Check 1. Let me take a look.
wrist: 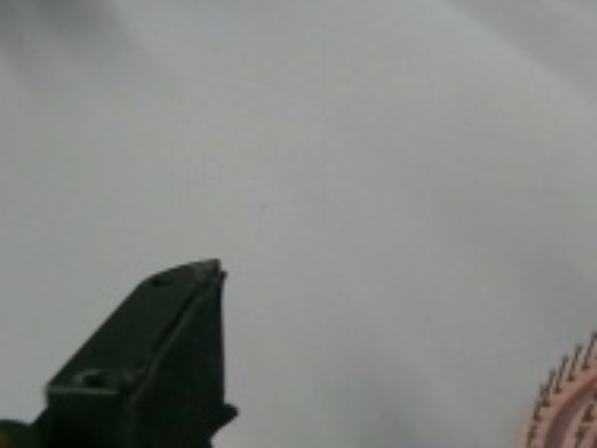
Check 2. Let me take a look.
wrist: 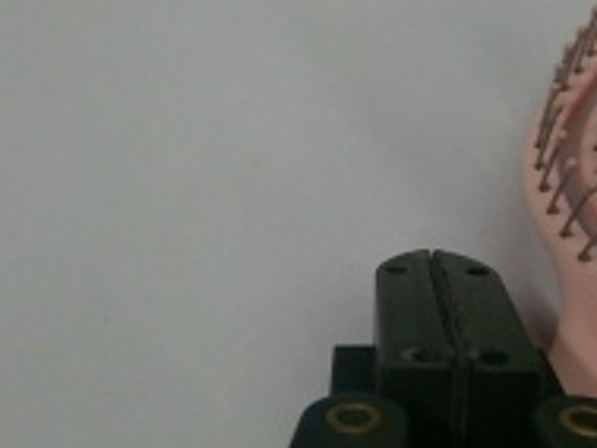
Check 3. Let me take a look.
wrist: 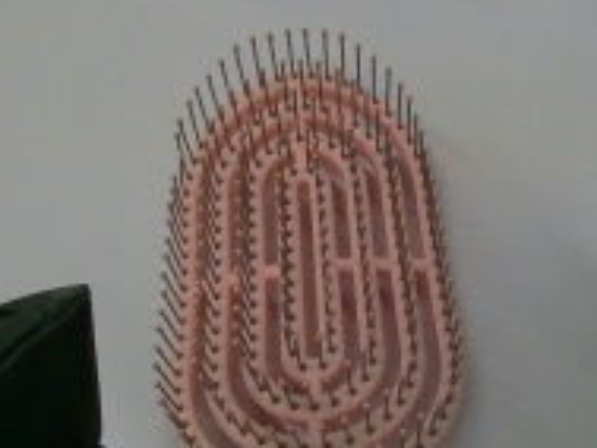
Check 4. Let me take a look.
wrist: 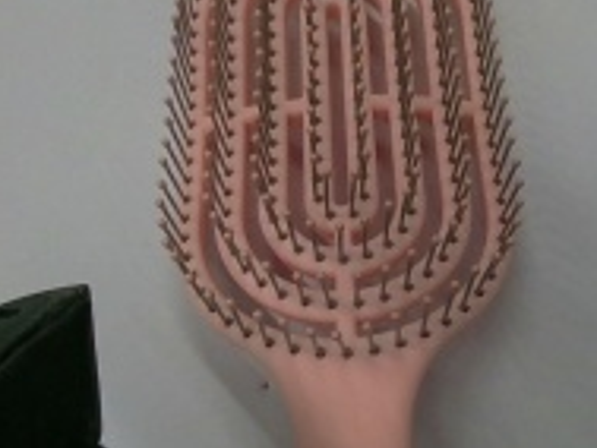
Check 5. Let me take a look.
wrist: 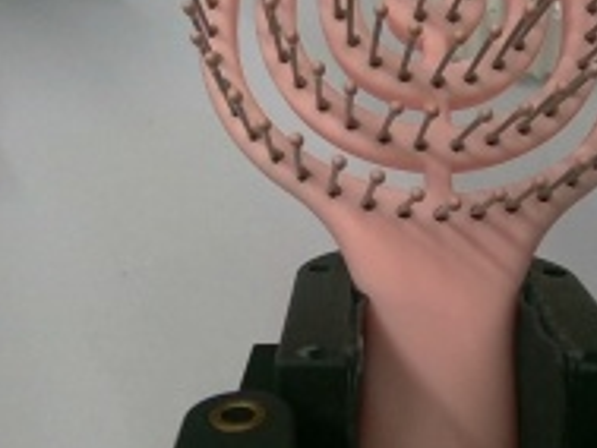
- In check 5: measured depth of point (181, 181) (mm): 263
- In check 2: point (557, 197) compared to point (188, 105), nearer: point (557, 197)
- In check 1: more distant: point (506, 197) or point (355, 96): point (355, 96)
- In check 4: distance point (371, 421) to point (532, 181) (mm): 69
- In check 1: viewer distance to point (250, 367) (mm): 182
